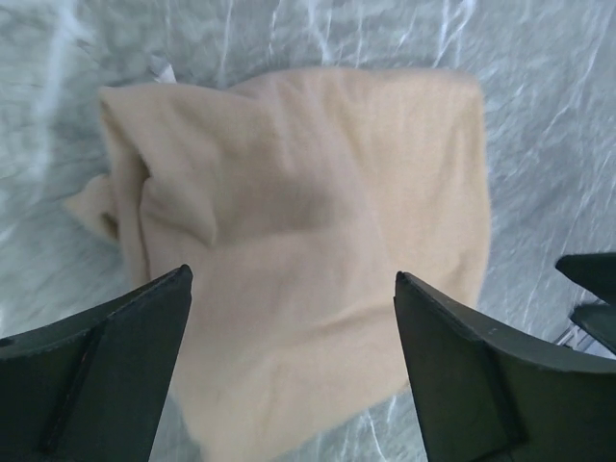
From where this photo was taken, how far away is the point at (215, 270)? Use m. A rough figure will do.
0.18m
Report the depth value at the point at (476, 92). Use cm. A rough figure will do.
24cm
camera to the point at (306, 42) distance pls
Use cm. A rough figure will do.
21cm
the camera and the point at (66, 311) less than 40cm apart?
yes
